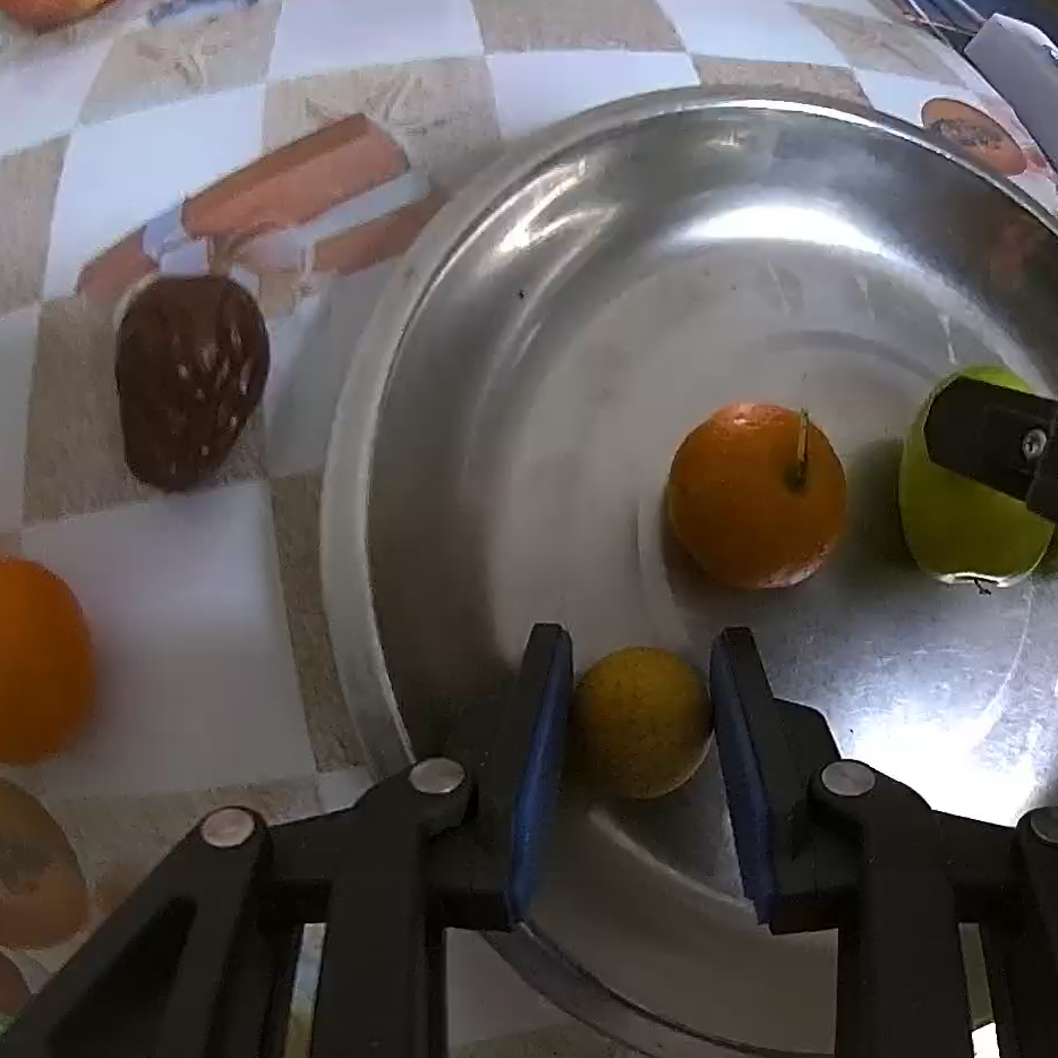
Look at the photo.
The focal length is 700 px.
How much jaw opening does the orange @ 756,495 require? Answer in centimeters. Probably around 3.5 centimeters.
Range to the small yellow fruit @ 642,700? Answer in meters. Depth: 0.108 meters.
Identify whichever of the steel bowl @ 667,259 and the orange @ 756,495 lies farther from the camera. The steel bowl, I'd say.
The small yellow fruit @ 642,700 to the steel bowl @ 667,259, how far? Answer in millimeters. ~111 millimeters
